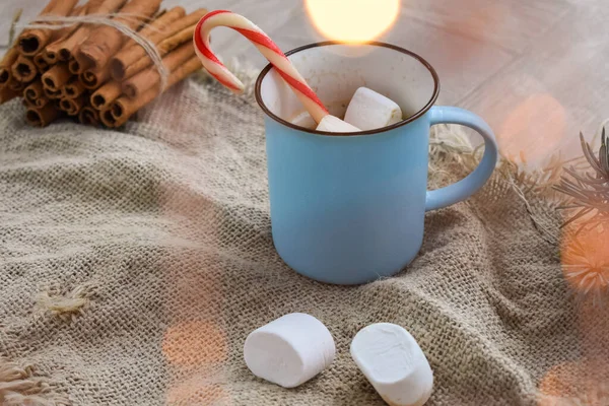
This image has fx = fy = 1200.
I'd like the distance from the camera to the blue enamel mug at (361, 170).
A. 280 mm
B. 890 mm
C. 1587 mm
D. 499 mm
D
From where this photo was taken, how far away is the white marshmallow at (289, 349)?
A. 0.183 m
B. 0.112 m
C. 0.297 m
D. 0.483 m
D
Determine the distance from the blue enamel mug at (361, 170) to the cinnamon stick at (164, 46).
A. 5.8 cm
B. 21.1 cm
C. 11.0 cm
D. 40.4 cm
B
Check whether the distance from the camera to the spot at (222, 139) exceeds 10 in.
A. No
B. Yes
B
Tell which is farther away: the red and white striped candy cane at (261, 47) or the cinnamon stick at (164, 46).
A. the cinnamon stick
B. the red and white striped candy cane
A
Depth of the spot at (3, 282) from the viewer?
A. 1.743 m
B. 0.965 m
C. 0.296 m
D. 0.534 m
D
